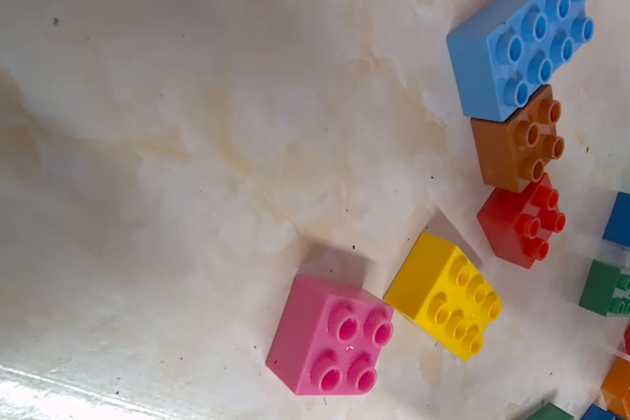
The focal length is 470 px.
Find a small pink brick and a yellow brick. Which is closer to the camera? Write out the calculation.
Small pink brick: at (334, 330), depth: about 14.1 cm
Yellow brick: at (438, 292), depth: about 17.8 cm
Depths: 14.1 < 17.8
Closer: small pink brick
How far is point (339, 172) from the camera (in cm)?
15.4
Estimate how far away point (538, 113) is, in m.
0.189
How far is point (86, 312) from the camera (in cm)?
11.5
